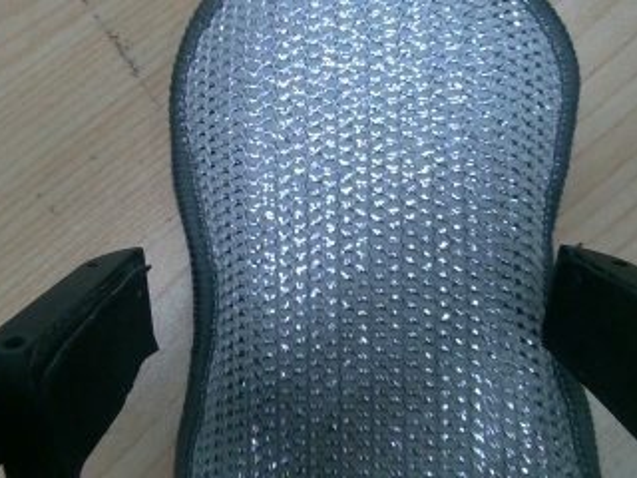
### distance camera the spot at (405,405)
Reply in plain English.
From the viewpoint of this photo, the spot at (405,405) is 92 mm away.

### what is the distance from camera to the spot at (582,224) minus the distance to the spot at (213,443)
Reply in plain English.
Relative to the camera, the spot at (582,224) is deeper than the spot at (213,443) by 26 mm.

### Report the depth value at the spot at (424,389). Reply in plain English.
The z-distance from the camera to the spot at (424,389) is 91 mm.

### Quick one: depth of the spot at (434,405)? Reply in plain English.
Along the camera's viewing axis, the spot at (434,405) is 98 mm out.

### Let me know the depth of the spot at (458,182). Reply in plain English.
From where the picture was taken, the spot at (458,182) is about 89 mm away.

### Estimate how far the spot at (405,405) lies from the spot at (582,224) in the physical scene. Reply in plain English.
Measured point to point, the spot at (582,224) and the spot at (405,405) are 67 mm apart.

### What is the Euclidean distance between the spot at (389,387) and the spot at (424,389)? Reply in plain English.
The spot at (389,387) and the spot at (424,389) are 9 mm apart.

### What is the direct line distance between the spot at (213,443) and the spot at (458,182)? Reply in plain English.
The real-world distance between the spot at (213,443) and the spot at (458,182) is approximately 73 mm.

